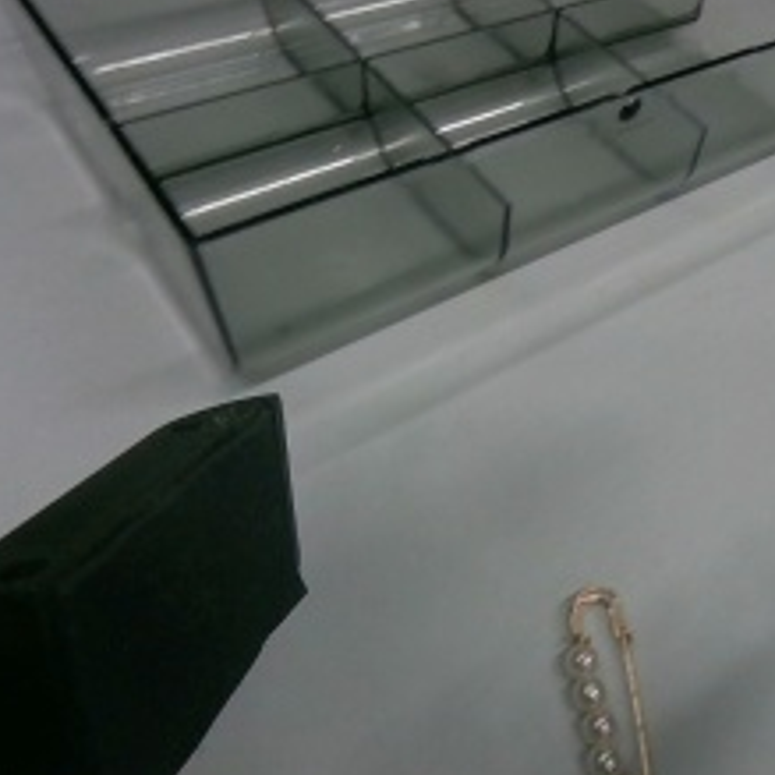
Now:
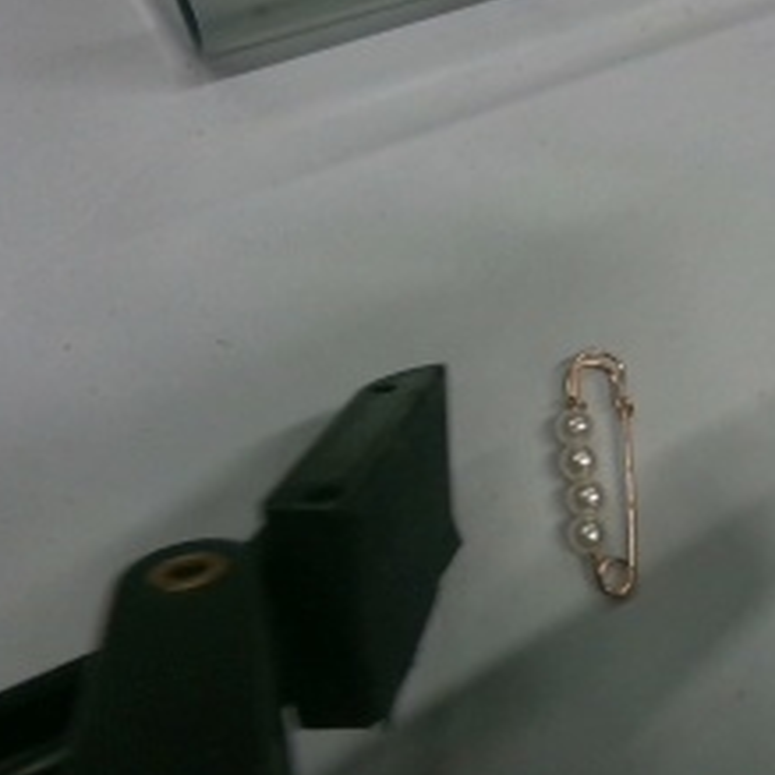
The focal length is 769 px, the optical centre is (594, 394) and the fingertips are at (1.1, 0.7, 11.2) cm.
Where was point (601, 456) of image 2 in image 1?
[609, 686]
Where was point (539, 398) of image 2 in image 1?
[547, 637]
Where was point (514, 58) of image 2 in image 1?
[496, 335]
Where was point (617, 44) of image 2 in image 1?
[581, 311]
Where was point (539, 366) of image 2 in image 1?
[543, 607]
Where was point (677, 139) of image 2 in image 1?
[642, 386]
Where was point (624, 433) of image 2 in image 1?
[626, 660]
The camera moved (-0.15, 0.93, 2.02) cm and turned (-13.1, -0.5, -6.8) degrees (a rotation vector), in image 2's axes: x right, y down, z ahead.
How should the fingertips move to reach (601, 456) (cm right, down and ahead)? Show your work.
Match in image 1: (609, 686)
Lens distortion: small
Corrected for the turn = (609, 686) rotated by (13.1, 0.5, 6.8) degrees = (592, 498)
Parallax in y = 498 - 456 = 42 px
Pixels from centre = 498 - 394 = 104 px
Depth = (focal length * move down - pixels from centre * move ahead) / parallax = (769 * 0.93 - 104 * 2.02) / 42 = (715.17 - 210.08) / 42 = 505.09 / 42 = 12.0 cm
Right of the camera = (x - centre x) * depth / focal length = (601 - 594) * 12.0 / 769 = 0.1 cm
Down from the camera = (y - centre y) * depth / focal length = (456 - 394) * 12.0 / 769 = 1.0 cm
From the fingertips = (right, down, depth) - fingertips = (0.1, 1.0, 12.0) - (1.1, 0.7, 11.2) = (-1.0, 0.3, 0.8) cm
Would the fingertips close on that exact spot? maybe
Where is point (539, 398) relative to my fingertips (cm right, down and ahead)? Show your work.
Match in image 1: (547, 637)
Lens distortion: small
Corrected for the turn = (547, 637) rotated by (13.1, 0.5, 6.8) degrees = (539, 448)
Parallax in y = 448 - 398 = 50 px
Pixels from centre = 448 - 394 = 54 px
Depth = (focal length * move down - pixels from centre * move ahead) / parallax = (769 * 0.93 - 54 * 2.02) / 50 = (715.17 - 109.08) / 50 = 606.09 / 50 = 12.1 cm
Right of the camera = (x - centre x) * depth / focal length = (539 - 594) * 12.1 / 769 = -0.9 cm
Down from the camera = (y - centre y) * depth / focal length = (398 - 394) * 12.1 / 769 = 0.1 cm
From the fingertips = (right, down, depth) - fingertips = (-0.9, 0.1, 12.1) - (1.1, 0.7, 11.2) = (-2.0, -0.6, 0.9) cm
Would the fingertips close on that exact spot? maybe
